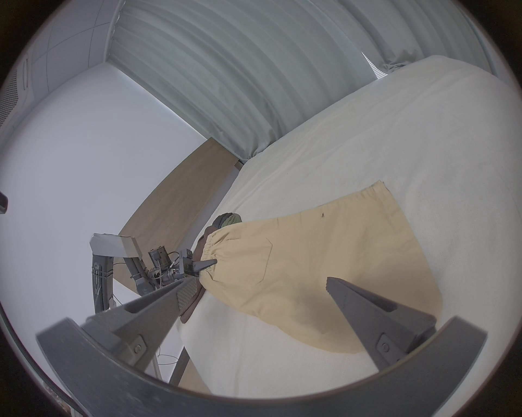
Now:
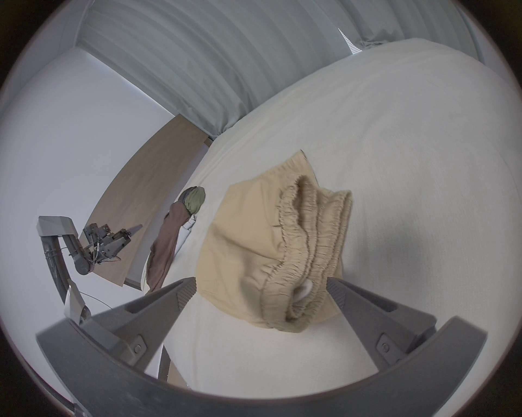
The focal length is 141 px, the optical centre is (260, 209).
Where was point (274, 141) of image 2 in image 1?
[315, 178]
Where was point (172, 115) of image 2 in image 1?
[204, 138]
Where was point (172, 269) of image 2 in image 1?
[209, 293]
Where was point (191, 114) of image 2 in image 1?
[223, 138]
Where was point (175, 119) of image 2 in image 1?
[207, 142]
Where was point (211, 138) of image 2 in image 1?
[241, 162]
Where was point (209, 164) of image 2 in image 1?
[243, 190]
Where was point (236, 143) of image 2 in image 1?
[271, 172]
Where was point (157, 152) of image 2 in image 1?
[191, 174]
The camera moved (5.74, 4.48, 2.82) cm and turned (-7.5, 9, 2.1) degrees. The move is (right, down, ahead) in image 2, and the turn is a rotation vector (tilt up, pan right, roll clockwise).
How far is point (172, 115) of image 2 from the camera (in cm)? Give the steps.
Match in image 1: (204, 138)
Lens distortion: too large to triangulate
Depth: about 112.2 cm
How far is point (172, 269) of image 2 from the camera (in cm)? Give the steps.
Match in image 1: (209, 293)
Lens distortion: too large to triangulate
Depth: about 41.0 cm
